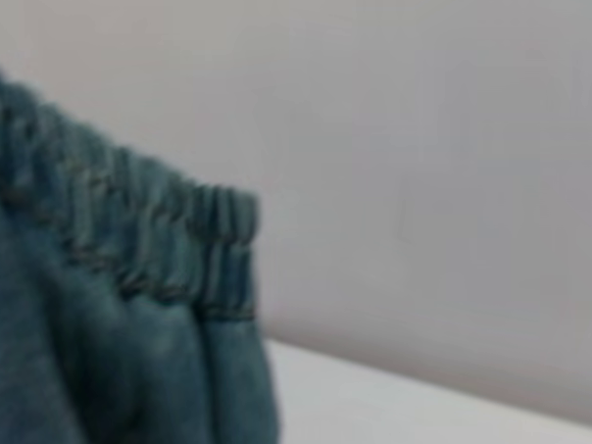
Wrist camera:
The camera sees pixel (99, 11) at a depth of 502 millimeters.
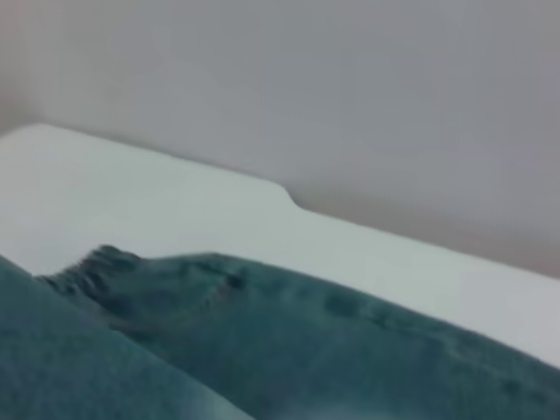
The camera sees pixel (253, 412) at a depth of 504 millimeters.
